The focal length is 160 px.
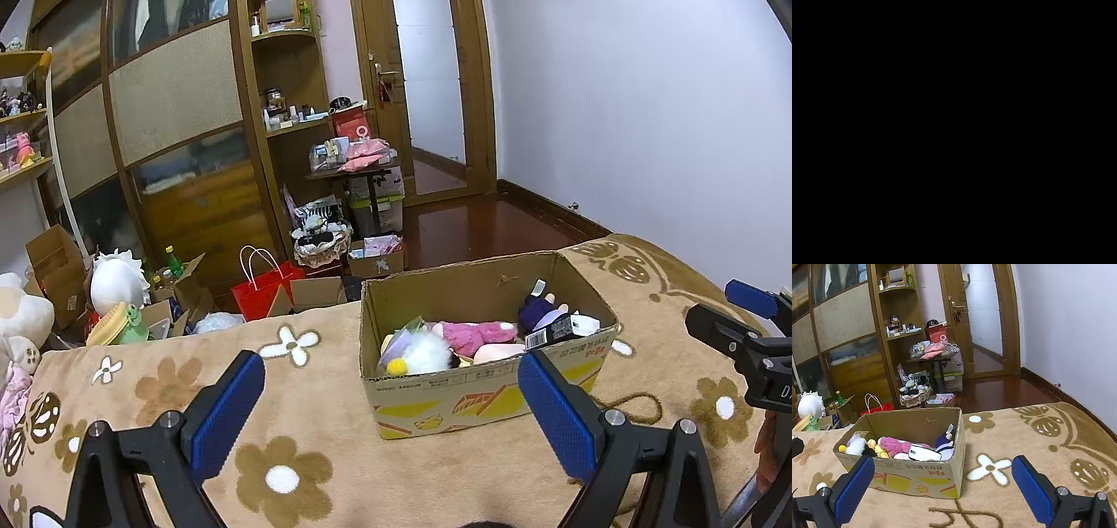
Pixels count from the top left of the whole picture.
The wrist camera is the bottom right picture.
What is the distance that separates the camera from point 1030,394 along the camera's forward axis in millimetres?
1607

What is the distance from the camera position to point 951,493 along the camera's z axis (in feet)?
0.78

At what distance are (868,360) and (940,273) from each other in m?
1.27

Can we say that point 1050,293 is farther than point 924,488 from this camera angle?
Yes

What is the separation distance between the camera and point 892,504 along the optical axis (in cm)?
24.3

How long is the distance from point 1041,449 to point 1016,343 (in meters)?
1.91

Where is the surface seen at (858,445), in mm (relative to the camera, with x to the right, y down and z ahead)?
(-171, 86, 246)

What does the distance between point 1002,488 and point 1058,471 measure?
0.395 ft

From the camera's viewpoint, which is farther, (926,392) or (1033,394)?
(1033,394)

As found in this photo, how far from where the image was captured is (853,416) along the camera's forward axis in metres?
1.21

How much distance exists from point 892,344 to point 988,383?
117.7 centimetres

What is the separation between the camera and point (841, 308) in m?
1.02

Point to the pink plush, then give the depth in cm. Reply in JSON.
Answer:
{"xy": [893, 444], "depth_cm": 30.7}

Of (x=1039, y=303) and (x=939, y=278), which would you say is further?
(x=939, y=278)

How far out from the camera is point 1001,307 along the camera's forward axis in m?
1.73

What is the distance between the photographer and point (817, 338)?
42.01 inches

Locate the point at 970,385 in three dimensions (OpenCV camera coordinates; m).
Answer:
(0.189, -0.119, 1.897)

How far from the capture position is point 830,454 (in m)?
0.38
